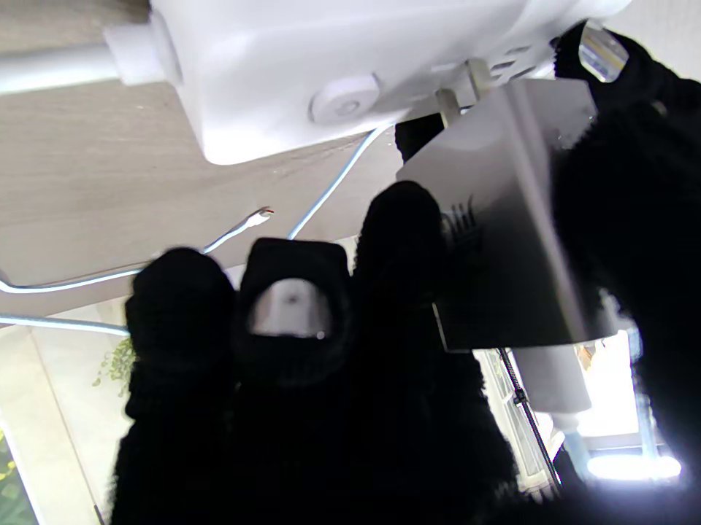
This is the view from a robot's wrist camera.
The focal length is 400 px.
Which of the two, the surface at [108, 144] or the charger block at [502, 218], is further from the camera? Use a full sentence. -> Given the surface at [108, 144] and the charger block at [502, 218], the farther one from the lens is the surface at [108, 144].
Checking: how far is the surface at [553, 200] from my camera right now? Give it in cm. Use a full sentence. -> Along the camera's viewing axis, the surface at [553, 200] is 8.5 centimeters out.
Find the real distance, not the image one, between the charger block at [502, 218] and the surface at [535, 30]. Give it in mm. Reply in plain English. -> Straight-line distance, the charger block at [502, 218] to the surface at [535, 30]: 51 millimeters.
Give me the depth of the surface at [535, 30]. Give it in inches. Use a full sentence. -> The estimated depth of the surface at [535, 30] from the camera is 4.0 inches.
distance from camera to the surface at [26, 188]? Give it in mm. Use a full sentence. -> The surface at [26, 188] has a depth from the camera of 136 millimeters.
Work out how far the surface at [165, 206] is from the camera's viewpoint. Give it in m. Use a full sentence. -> From where the picture was taken, the surface at [165, 206] is about 0.210 meters away.
